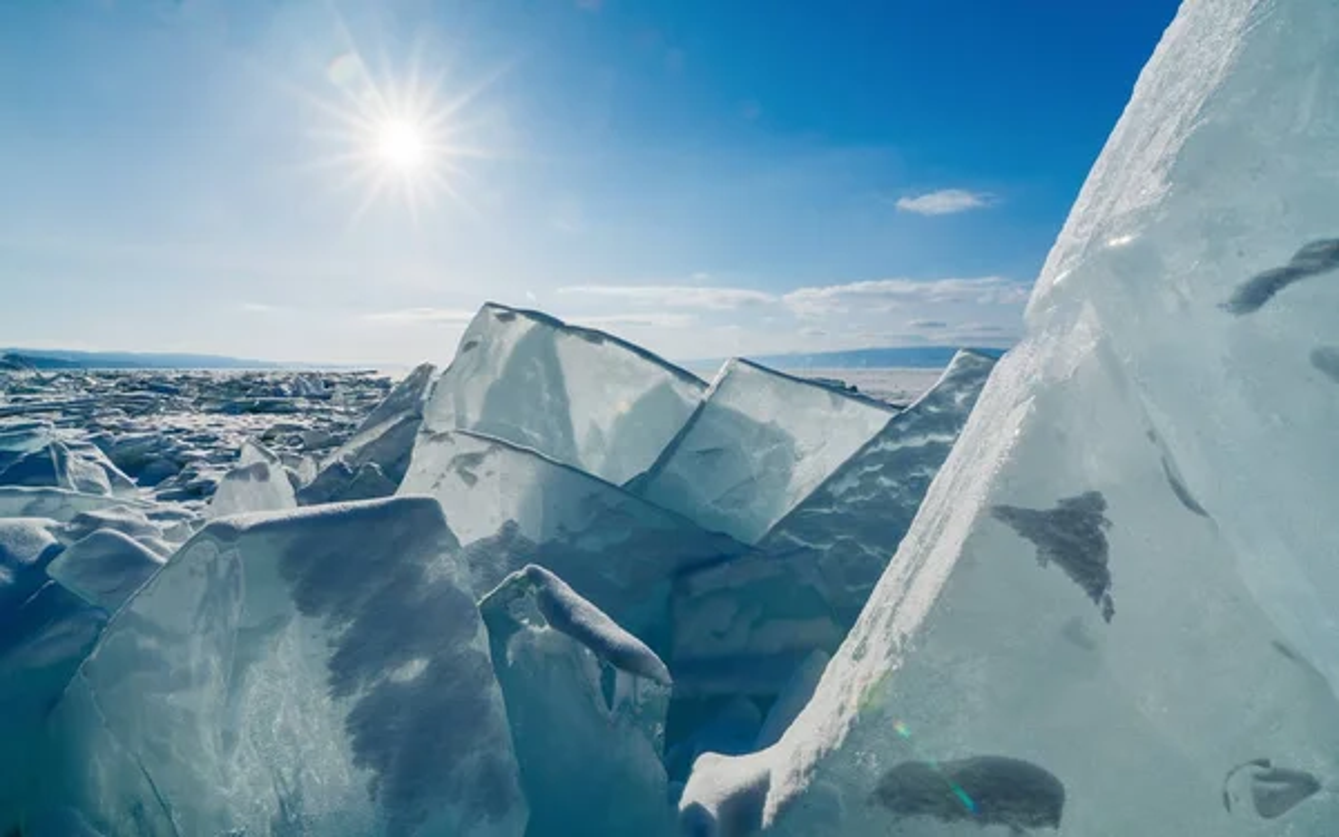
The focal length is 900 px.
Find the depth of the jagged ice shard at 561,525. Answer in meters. 2.43 m
